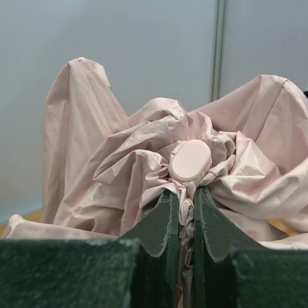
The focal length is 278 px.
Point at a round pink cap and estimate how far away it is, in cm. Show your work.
Position in the image: (190, 160)
Edge pixels: (177, 152), (205, 172)
Size in the image = √((205 − 177)² + (172 − 152)²) = 34 px
Physical size ≈ 1.7 cm
Depth = focal length × physical size ÷ size in the image = 278 × 1.7 ÷ 34 = 13.9 cm
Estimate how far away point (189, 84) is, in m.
0.93
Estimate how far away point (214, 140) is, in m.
0.14
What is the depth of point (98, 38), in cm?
66.4
